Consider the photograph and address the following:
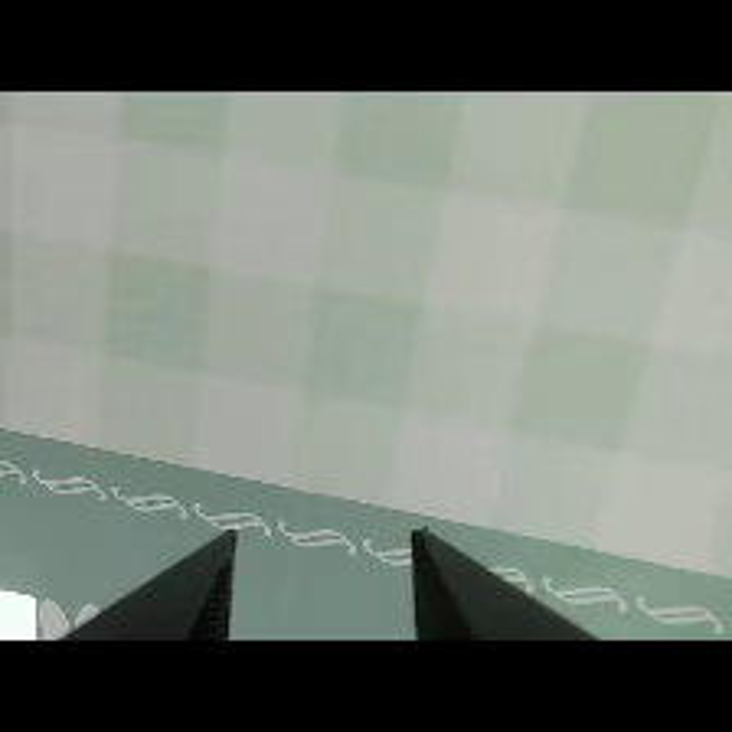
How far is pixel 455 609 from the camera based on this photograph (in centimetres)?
15.6

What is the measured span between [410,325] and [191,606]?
6.13 inches

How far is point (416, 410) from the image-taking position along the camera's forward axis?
0.282 metres

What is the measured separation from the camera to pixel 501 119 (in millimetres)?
251

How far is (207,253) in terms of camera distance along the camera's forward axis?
280 millimetres

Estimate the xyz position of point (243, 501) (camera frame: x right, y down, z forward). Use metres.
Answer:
(-0.030, 0.038, 0.304)

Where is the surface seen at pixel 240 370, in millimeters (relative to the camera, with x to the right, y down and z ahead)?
(-30, -14, 290)

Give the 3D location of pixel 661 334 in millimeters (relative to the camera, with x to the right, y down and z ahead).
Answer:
(119, -25, 260)

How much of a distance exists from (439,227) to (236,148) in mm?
78

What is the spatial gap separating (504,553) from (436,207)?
133mm

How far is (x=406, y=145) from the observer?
0.258 m

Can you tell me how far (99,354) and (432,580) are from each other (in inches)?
7.11

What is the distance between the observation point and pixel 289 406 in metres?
0.291

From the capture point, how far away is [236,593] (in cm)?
31.4

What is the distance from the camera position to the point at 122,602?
146 millimetres

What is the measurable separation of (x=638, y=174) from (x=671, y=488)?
0.111 metres

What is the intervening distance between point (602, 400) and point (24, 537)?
24.4 cm

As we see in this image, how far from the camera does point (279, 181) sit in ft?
0.882
